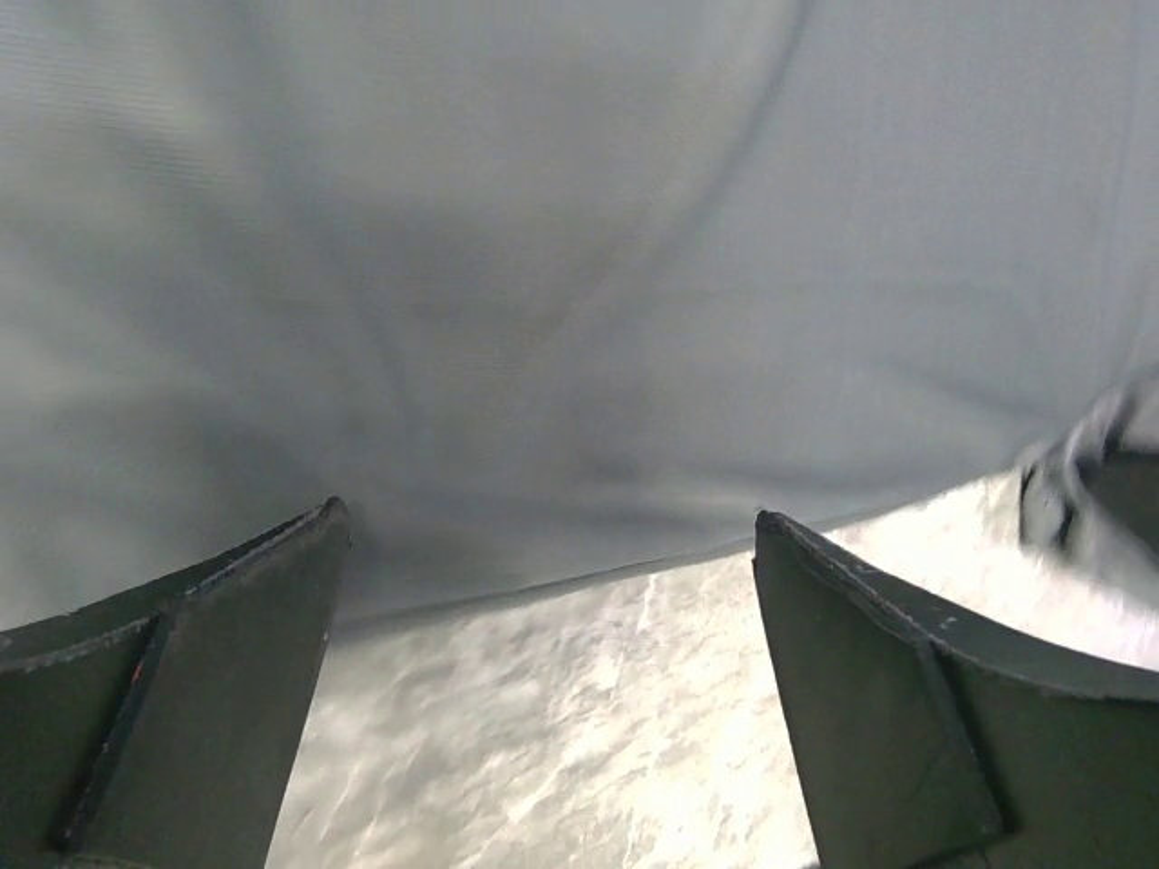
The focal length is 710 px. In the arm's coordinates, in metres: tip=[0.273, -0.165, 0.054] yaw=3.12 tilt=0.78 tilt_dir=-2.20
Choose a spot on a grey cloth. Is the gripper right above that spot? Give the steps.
Grey cloth: at (569, 285)
Where the gripper would land: (471, 465)
Offset right in the image ≈ 0.028 m
Offset up in the image ≈ 0.047 m
Image right, in the arm's axes = (cos(yaw), sin(yaw)) = (cos(3.12), sin(3.12)) = (-1.000, 0.022)
Image up, in the arm's axes = (-sin(yaw), cos(yaw)) = (-0.022, -1.000)
Move = offset right × image right + offset up × image up = 0.028 × (-1.000, 0.022) + 0.047 × (-0.022, -1.000) = (-0.029, -0.046) m
New position = tip + move = (0.273, -0.165) + (-0.029, -0.046) = (0.244, -0.211) m
Distance to move = √((-0.029)² + (-0.046)²) = 0.054 m
Lined up (within 0.02 m)? 0.054 ≥ 0.02, so no
